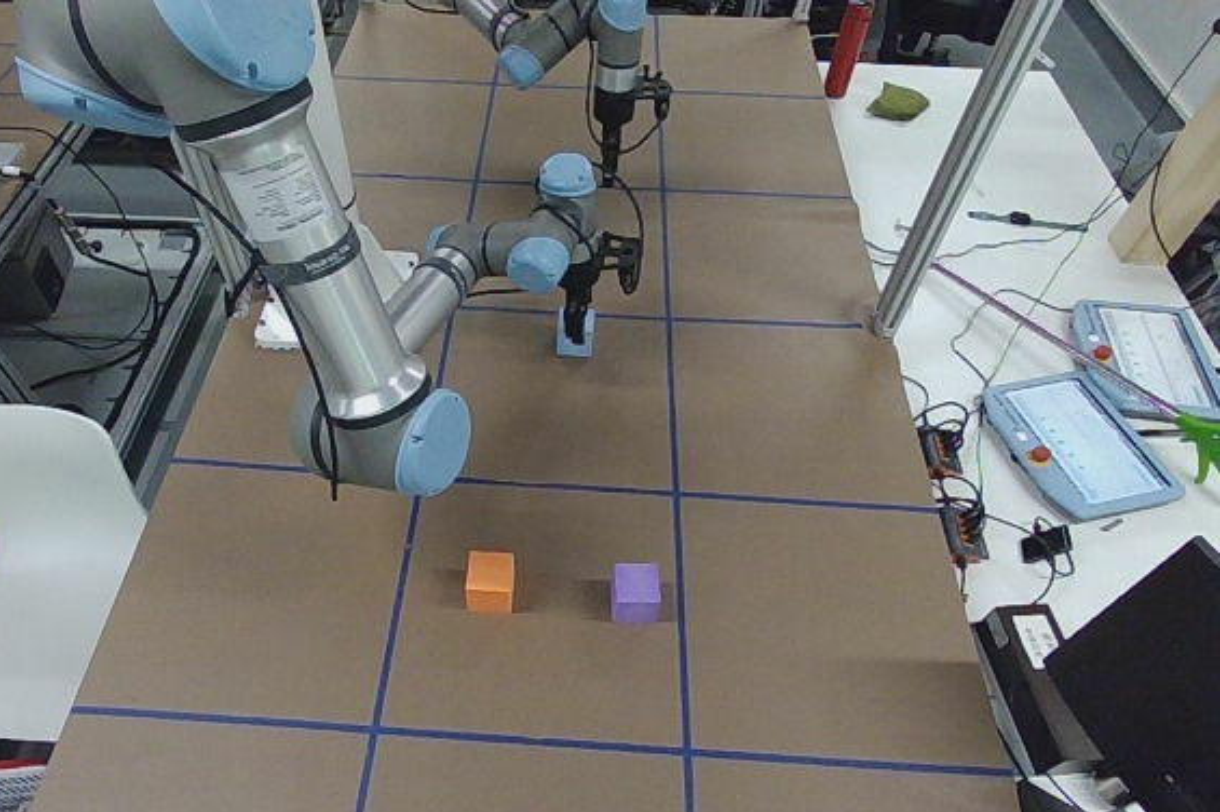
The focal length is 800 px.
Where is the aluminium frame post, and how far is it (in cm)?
(1020, 50), 102.1 cm
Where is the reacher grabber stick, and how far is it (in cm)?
(1203, 430), 133.1 cm
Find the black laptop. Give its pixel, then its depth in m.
(1143, 677), 0.862 m
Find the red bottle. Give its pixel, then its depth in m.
(849, 46), 1.987 m
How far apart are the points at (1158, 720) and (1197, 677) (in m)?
0.083
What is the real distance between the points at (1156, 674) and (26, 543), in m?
1.855
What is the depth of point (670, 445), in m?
1.289
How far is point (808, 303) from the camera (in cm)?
148.8
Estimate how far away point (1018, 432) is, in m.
1.398
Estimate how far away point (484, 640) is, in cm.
109.0
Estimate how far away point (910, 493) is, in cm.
123.3
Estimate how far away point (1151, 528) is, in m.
1.323
